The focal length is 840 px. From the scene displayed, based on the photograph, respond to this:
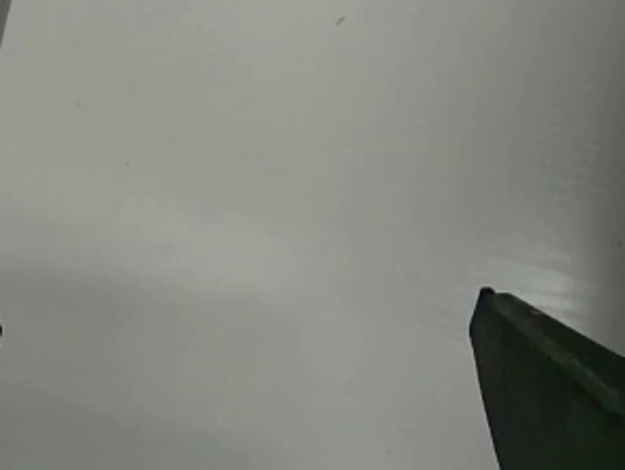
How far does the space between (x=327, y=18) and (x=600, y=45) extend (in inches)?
3.74

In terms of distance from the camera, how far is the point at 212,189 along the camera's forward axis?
0.959 ft

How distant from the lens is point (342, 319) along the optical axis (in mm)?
287

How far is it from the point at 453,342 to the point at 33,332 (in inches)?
5.72

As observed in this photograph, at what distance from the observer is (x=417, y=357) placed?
0.935 ft

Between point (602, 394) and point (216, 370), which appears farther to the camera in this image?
point (216, 370)

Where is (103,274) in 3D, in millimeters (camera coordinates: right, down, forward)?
(-74, 14, 291)

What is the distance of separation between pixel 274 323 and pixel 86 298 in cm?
6.7

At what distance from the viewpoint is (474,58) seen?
293mm

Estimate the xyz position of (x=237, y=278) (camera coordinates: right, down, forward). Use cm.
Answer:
(-2.6, 1.5, 28.9)

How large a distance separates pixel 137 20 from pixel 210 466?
0.524 ft

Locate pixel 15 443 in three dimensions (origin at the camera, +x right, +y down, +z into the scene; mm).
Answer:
(-103, 72, 287)

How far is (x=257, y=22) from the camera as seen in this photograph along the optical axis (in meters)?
0.297

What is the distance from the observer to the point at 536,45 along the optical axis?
0.960 ft

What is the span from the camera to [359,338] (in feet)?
0.939

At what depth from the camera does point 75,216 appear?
0.961ft

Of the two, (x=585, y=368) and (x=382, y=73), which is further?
(x=382, y=73)

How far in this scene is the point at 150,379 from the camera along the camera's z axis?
0.942 feet

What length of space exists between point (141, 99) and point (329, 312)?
10.1cm

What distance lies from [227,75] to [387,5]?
6.2 cm

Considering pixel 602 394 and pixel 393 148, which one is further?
pixel 393 148
